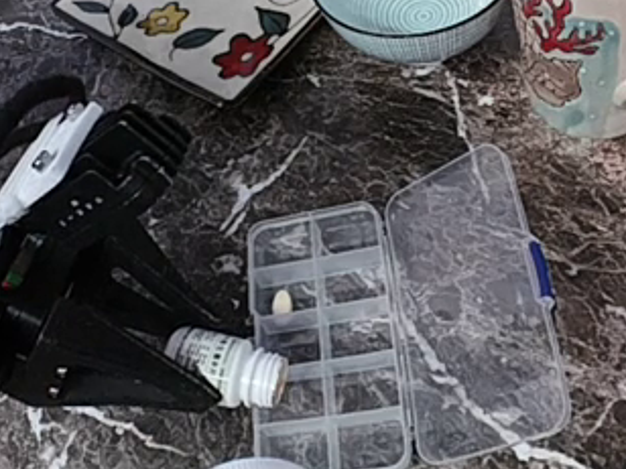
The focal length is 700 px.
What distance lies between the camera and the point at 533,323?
11.79 inches

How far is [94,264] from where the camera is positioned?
0.912ft

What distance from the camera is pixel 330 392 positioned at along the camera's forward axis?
0.306 metres

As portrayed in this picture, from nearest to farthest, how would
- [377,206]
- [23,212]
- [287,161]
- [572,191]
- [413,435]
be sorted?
[23,212]
[413,435]
[572,191]
[377,206]
[287,161]

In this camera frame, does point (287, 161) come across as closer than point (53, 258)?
No

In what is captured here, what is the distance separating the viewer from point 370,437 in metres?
0.293

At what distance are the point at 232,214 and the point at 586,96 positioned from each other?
0.618 feet

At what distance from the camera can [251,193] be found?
0.370m

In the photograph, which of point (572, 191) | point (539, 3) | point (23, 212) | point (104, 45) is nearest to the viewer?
point (23, 212)

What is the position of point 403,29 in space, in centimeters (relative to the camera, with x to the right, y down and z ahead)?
(5.3, -11.6, 38.3)

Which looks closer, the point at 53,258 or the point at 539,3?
the point at 53,258

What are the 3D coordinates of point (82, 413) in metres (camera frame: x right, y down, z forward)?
(-0.114, 0.092, 0.330)

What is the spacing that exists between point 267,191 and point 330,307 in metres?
0.078

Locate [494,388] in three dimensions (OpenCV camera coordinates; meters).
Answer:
(0.079, 0.067, 0.291)

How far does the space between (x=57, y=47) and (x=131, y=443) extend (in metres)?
0.303

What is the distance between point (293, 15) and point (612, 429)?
0.961 ft

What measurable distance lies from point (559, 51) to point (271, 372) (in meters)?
0.182

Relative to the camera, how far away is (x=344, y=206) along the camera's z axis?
0.334m

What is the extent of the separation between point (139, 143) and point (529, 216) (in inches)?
7.89

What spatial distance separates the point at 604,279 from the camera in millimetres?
300

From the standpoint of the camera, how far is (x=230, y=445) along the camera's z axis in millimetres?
306

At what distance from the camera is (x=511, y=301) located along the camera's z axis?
1.009ft

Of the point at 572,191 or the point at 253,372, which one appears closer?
the point at 253,372
